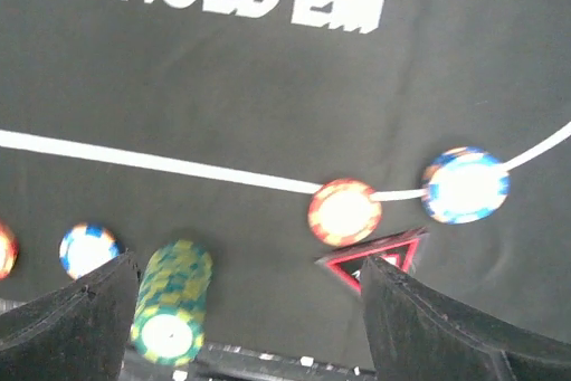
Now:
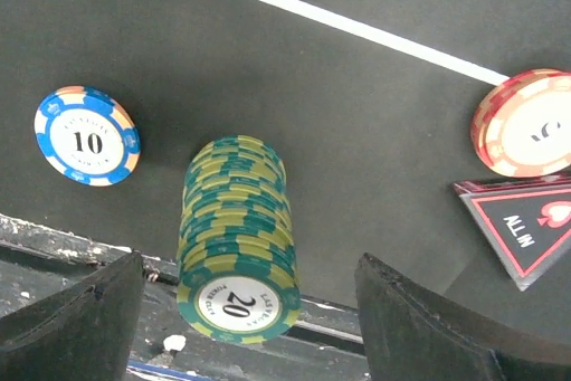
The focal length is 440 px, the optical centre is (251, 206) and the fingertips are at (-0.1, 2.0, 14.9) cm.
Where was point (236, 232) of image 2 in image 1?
[160, 293]
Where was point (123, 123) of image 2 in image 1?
[109, 240]
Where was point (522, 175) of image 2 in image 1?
[346, 243]
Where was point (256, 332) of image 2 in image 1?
[181, 355]
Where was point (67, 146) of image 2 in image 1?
[78, 259]
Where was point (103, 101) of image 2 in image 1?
[97, 229]
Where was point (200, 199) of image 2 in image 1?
[146, 280]
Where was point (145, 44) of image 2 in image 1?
[121, 198]
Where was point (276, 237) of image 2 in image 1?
[184, 293]
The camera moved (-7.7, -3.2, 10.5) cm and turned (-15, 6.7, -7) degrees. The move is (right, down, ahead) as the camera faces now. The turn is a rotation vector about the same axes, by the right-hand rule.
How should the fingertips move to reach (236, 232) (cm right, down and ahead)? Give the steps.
Same point in image 1: (160, 293)
Lens distortion: small
With the camera's turn undone = (160, 293) rotated by (15, -6.7, 7) degrees = (103, 163)
Disparity in x = 103 - 236 = -133 px
Pixels from centre = 103 - 251 = -148 px
Depth = (focal length * move right - pixels from centre * move ahead) / disparity = (440 * (-7.7) - (-148) * 10.5) / (-133) = (-3388 - (-1554)) / (-133) = -1834 / (-133) = 13.8 cm
Right of the camera = (x - centre x) * depth / focal length = (236 - 251) * 13.8 / 440 = -0.5 cm
Down from the camera = (y - centre y) * depth / focal length = (232 - 206) * 13.8 / 440 = 0.8 cm
From the fingertips = (right, down, depth) - fingertips = (-0.5, 0.8, 13.8) - (-0.1, 2.0, 14.9) = (-0.4, -1.2, -1.1) cm
If I closed now, would that point be between the fingertips? maybe
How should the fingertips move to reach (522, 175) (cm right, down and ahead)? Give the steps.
Same point in image 1: (346, 243)
Lens distortion: small
With the camera's turn undone = (346, 243) rotated by (15, -6.7, 7) degrees = (296, 136)
Disparity in x = 296 - 522 = -226 px
Pixels from centre = 296 - 251 = 45 px
Depth = (focal length * move right - pixels from centre * move ahead) / disparity = (440 * (-7.7) - 45 * 10.5) / (-226) = (-3388 - 472.5) / (-226) = -3860.5 / (-226) = 17.1 cm
Right of the camera: about 10.7 cm
Down from the camera: about -1.2 cm
From the fingertips = (right, down, depth) - fingertips = (10.7, -1.2, 17.1) - (-0.1, 2.0, 14.9) = (10.8, -3.2, 2.2) cm
If I closed now, would that point be between the fingertips? no
